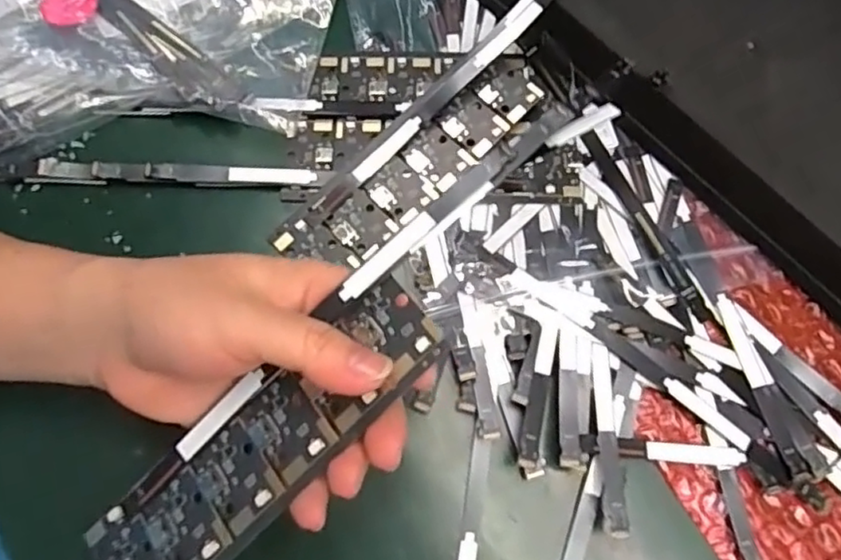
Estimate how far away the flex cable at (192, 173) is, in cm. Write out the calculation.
Opposite edges: (32, 171), (325, 180)
Real size ≈ 12.7 cm
Size in pixels = √((325 - 32)² + (180 - 171)²) = 293 px
Focal length ≈ 640 px
Depth = focal length · real size / size in pixels = 640 · 12.7 / 293 = 27.7 cm
